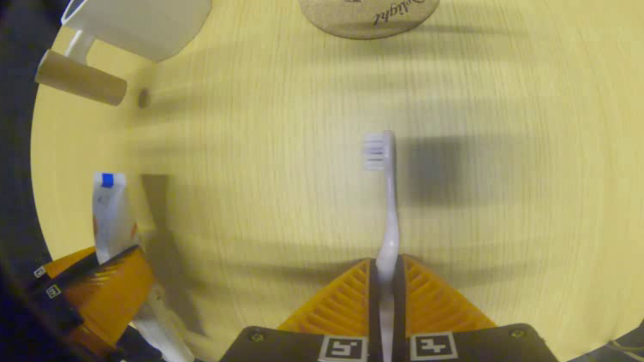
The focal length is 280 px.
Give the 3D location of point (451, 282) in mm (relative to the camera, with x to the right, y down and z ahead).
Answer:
(71, 71, 139)

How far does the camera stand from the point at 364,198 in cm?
14.7

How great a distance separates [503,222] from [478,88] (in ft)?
0.290

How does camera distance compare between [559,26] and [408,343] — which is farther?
[559,26]

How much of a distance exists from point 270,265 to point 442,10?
21.0 cm

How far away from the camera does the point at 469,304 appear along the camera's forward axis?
0.300 feet

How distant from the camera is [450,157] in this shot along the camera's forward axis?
13.3cm

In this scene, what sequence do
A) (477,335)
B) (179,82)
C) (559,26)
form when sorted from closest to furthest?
(477,335) < (559,26) < (179,82)

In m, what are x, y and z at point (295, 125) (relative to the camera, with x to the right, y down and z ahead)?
(-0.016, -0.035, 0.154)

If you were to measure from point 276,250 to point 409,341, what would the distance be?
0.107 meters

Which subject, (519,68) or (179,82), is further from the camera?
(179,82)

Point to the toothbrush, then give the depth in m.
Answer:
(390,238), 0.143 m

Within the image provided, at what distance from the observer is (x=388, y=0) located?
5.10 inches

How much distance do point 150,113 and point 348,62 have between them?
0.165 meters

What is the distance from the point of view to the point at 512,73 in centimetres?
11.8

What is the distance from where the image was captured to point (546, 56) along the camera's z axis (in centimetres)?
10.9

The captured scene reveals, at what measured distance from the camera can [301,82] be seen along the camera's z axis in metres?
0.152

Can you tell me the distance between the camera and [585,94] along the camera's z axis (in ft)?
0.340
